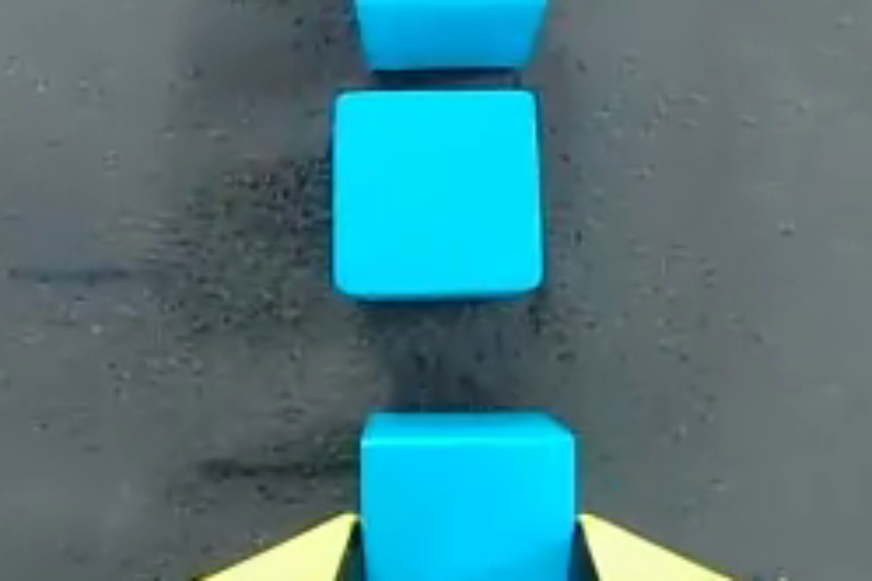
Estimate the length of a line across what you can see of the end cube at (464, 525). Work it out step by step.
Real span: about 3.1 cm
Edge pixels: (362, 525), (576, 525)
Apparent span = 576 - 362 = 214 px
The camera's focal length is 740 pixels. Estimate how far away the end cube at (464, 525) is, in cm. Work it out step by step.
Distance = focal length * real span / apparent span = 740 * 3.1 / 214 = 10.7 cm
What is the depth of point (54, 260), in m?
0.131
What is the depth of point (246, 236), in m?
0.134
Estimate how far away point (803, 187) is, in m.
0.142
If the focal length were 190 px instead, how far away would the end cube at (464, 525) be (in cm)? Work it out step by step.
Distance = focal length * real span / apparent span = 190 * 3.1 / 214 = 2.8 cm
